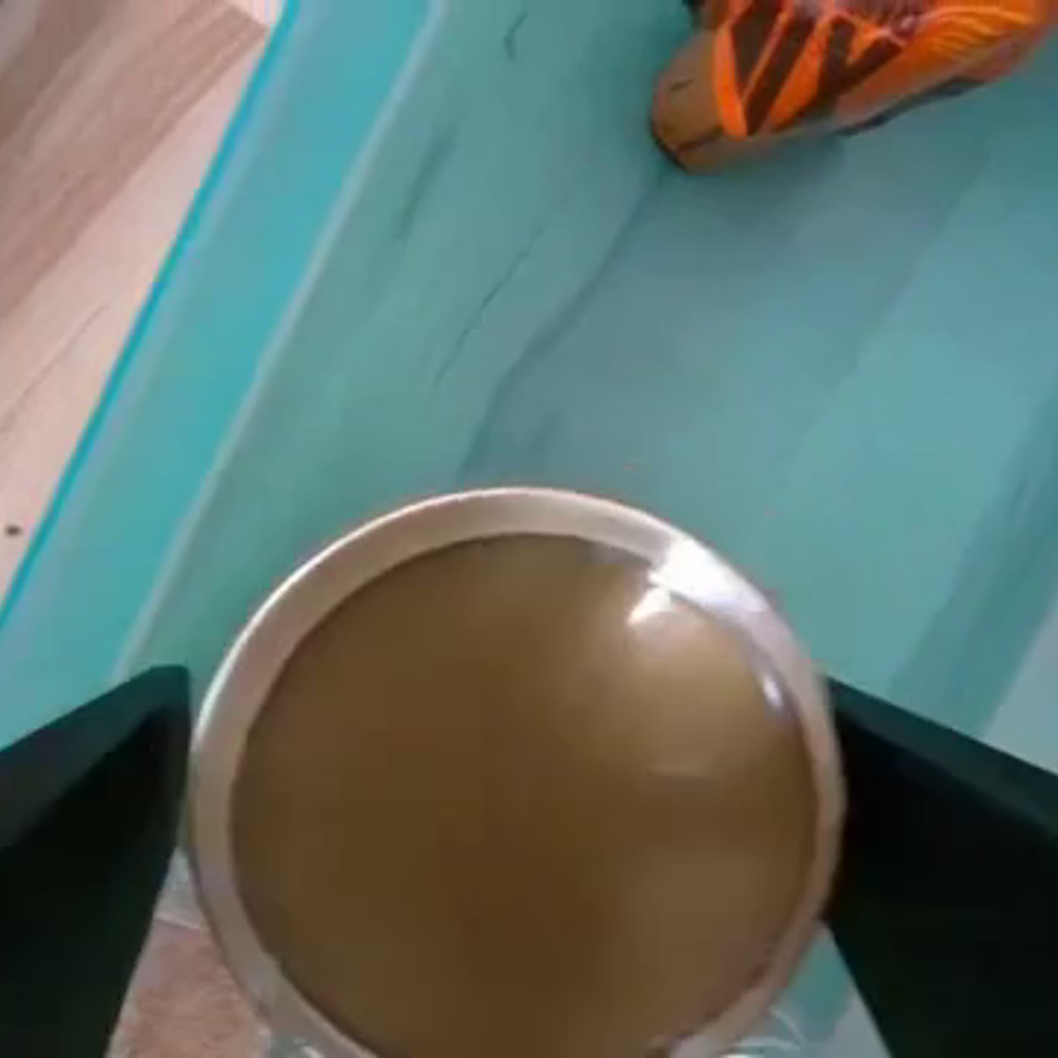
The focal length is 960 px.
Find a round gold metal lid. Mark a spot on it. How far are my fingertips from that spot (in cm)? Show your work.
Where the fingertips would meet: pixel (484, 705), depth ≈ 11.0 cm
Round gold metal lid: pixel (515, 792), depth ≈ 8.5 cm
Ahead = object depth - fingertip depth = 8.5 - 11.0 = -2.5 cm
Right of the fingertips ≈ 0.1 cm
Down from the fingertips ≈ 0.3 cm
Distance = √(ahead² + right² + down²) = √((-2.5)² + 0.1² + 0.3²) = 2.5 cm
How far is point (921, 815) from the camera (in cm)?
7.9
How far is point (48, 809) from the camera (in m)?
0.07
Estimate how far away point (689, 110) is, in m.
0.17
